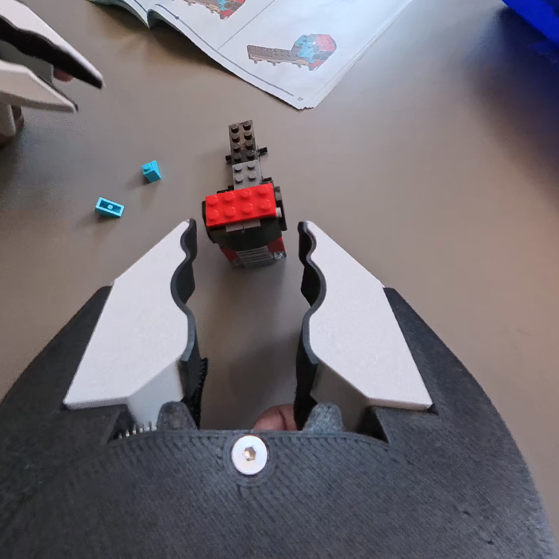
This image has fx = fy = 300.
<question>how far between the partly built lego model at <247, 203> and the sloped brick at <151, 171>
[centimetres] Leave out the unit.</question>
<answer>9.9</answer>
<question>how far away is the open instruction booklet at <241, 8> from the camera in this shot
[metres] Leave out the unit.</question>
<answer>0.222</answer>
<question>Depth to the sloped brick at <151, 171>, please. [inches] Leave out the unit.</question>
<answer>7.3</answer>
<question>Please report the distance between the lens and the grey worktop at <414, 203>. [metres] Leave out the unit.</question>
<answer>0.170</answer>
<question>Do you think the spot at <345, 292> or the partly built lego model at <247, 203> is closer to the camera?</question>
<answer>spot at <345, 292></answer>
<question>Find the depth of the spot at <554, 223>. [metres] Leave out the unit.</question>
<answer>0.159</answer>
